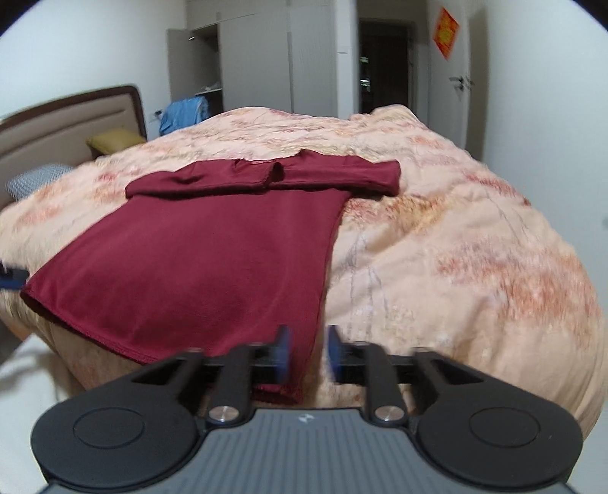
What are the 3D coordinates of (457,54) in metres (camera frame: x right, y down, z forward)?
(1.213, -1.678, 1.548)

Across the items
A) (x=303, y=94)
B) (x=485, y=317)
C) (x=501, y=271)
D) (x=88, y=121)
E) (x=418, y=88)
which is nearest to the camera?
(x=485, y=317)

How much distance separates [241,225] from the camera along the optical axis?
0.317 m

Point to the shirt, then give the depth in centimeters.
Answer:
(213, 258), 26.9 centimeters

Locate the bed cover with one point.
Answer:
(456, 247)

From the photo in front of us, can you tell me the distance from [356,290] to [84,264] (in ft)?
1.029

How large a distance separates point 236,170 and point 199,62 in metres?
3.343

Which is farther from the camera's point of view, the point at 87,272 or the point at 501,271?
the point at 87,272

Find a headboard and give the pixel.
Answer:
(68,118)

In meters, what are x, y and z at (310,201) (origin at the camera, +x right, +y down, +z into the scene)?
(0.006, -0.081, 0.362)

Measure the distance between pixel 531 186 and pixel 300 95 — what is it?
7.622ft

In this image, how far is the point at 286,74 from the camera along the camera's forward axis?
2458 mm

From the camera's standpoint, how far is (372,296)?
225 mm

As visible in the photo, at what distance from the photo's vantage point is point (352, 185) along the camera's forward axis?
394 mm

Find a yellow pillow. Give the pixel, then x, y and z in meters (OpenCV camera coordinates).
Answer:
[114, 139], at (-1.354, -0.880, 1.508)

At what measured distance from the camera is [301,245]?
0.271 meters

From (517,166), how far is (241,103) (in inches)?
108.07

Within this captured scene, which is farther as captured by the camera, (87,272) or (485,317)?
(87,272)

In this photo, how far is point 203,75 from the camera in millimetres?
2806

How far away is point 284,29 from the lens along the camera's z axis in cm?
216.6

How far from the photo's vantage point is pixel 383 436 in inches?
2.03
